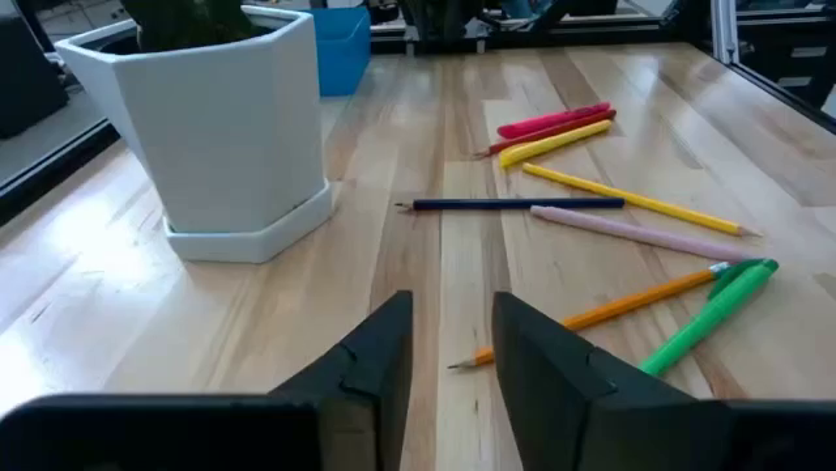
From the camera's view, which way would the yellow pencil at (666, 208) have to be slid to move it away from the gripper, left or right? Right.
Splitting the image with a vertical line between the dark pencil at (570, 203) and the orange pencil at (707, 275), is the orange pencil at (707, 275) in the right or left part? Right.
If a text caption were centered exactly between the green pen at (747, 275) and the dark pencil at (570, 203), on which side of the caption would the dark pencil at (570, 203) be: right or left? Left.
